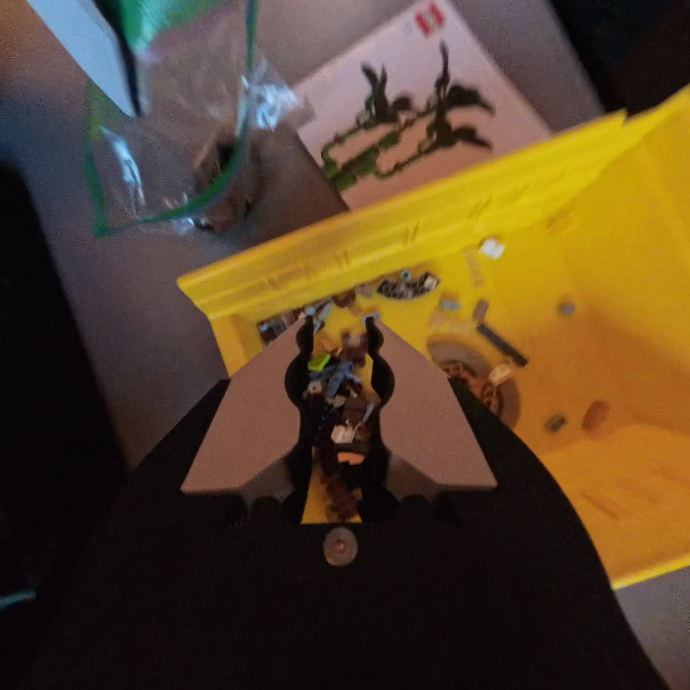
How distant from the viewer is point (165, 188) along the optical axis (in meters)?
0.175

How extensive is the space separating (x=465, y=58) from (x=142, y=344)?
38.2 centimetres

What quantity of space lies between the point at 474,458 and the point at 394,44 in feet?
1.154

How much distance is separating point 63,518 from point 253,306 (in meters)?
0.235

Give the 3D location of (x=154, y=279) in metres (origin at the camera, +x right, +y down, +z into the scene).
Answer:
(-0.170, -0.058, 0.258)

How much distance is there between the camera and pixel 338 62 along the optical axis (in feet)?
0.854

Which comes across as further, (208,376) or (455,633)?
(208,376)

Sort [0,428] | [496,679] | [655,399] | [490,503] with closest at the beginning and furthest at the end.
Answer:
[496,679], [490,503], [655,399], [0,428]

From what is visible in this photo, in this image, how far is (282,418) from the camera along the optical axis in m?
0.080

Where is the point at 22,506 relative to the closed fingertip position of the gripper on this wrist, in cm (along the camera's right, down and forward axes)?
(-25.9, 14.4, 8.1)

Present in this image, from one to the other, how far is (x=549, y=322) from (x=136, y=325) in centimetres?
35.4

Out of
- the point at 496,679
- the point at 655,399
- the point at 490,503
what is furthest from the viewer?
the point at 655,399

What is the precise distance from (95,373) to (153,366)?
2.10 inches

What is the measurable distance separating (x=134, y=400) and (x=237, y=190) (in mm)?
199

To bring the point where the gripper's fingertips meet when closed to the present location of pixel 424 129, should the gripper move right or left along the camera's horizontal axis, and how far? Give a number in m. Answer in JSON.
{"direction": "right", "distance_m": 0.071}

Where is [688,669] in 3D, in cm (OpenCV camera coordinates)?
(26.4, 24.9, 22.2)

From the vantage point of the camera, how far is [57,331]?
0.247 meters

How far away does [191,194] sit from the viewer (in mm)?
175

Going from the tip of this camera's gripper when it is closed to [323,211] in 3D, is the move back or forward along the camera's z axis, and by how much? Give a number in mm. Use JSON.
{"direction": "forward", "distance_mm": 102}

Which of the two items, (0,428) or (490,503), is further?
(0,428)

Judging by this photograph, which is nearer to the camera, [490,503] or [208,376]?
[490,503]

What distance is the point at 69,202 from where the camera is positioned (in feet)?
0.869

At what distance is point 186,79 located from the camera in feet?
0.425

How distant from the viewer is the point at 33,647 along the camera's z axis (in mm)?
216

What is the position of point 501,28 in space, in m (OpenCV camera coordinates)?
(0.138, -0.280, 0.257)

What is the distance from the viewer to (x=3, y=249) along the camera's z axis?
0.805 ft

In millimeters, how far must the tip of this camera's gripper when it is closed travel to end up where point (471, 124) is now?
233
